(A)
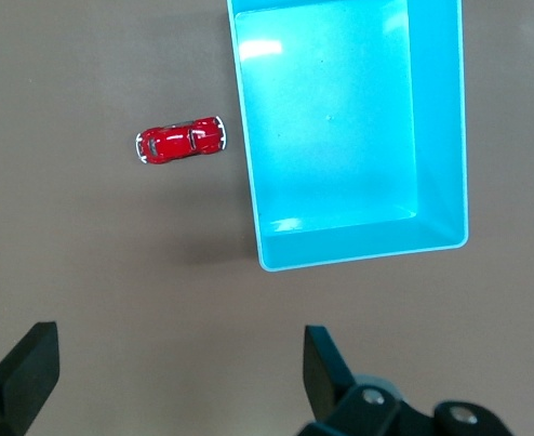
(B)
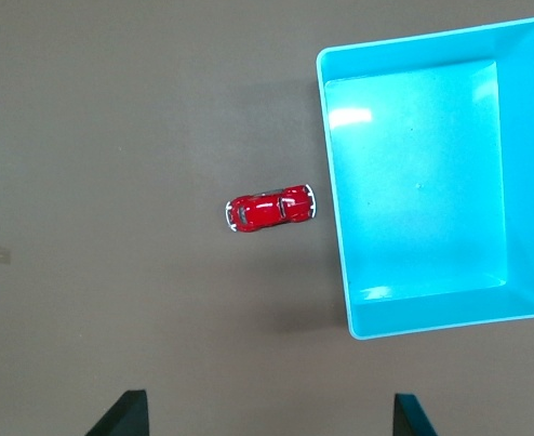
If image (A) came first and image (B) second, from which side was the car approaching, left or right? left
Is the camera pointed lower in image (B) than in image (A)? no
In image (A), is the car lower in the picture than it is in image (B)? no
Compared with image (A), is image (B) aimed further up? yes
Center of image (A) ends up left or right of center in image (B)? right
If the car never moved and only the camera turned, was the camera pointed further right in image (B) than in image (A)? no
